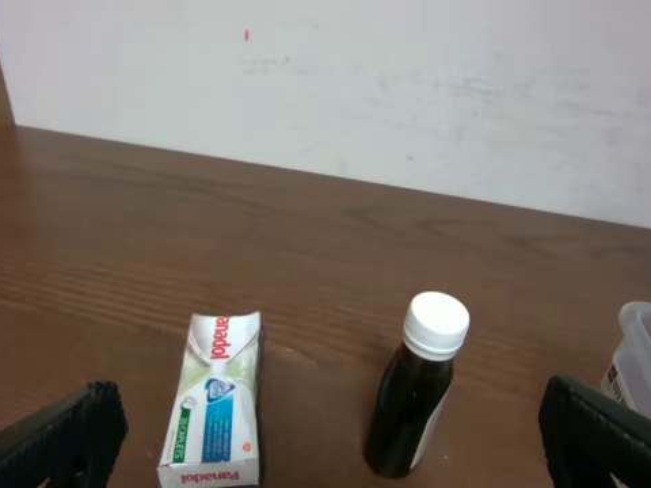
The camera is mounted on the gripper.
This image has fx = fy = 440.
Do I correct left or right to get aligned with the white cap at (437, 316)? Right.
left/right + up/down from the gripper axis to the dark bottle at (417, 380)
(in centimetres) The alignment correction needed for the dark bottle at (417, 380) in the gripper frame is 4.8 centimetres right and 8.5 centimetres down.
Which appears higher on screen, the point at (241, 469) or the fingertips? In the shot, the fingertips appear higher than the point at (241, 469).
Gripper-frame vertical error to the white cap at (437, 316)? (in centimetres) The up/down offset of the white cap at (437, 316) from the tool axis, in the gripper's own frame, is 5.3 centimetres down.
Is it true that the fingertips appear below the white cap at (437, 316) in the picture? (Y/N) Y.
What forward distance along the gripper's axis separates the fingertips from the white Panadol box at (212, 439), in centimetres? Something like 9.3 centimetres.
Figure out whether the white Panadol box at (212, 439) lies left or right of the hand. Left.
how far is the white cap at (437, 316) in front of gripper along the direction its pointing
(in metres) It's 0.106 metres.
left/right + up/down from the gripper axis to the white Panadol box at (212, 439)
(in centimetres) It's 5.8 centimetres left and 12.3 centimetres down in the gripper's frame.
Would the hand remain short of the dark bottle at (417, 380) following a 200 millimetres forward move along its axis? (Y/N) N
